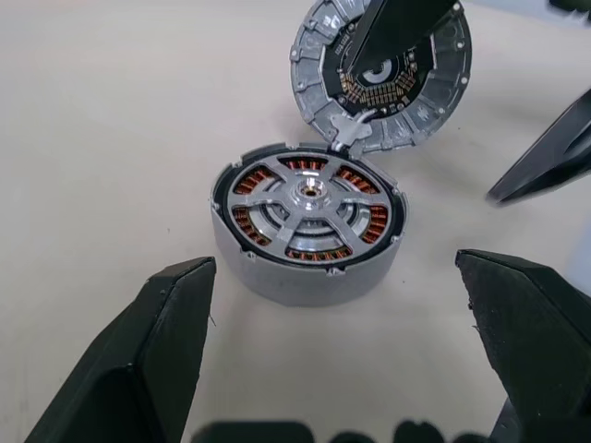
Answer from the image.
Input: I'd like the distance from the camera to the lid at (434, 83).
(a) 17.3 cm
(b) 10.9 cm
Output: a
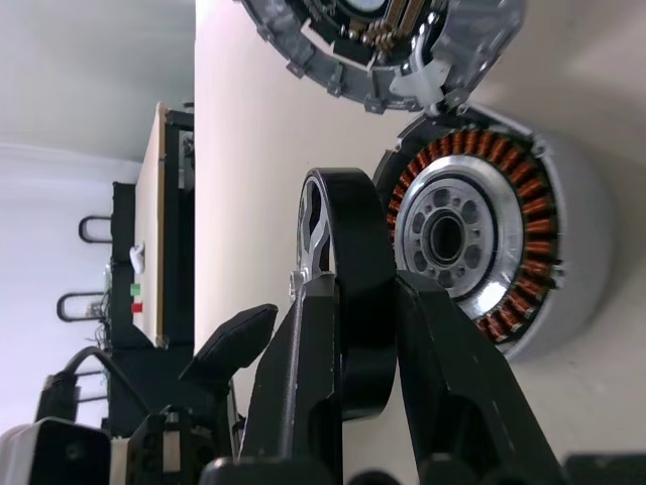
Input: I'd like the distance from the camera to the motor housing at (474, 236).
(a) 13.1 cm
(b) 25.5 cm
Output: a
